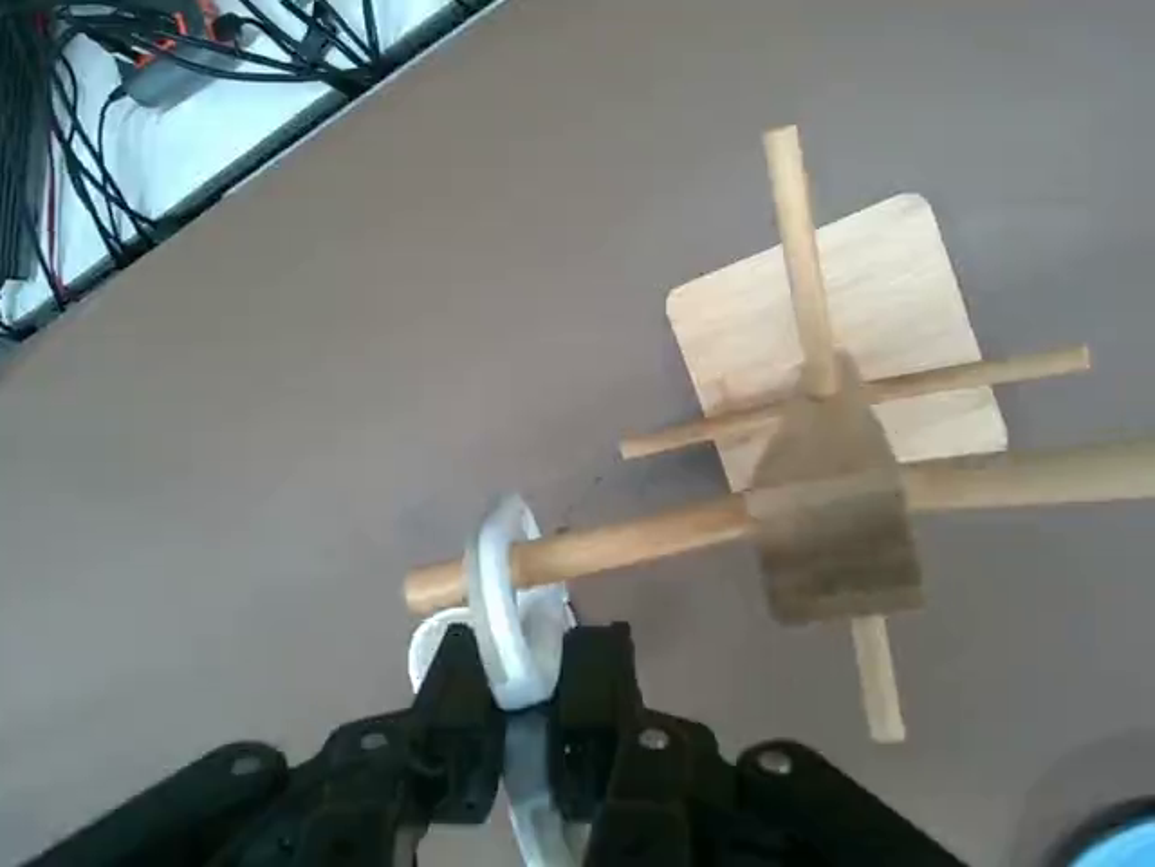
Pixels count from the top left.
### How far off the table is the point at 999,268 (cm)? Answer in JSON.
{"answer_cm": 0}

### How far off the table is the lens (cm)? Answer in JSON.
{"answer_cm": 45}

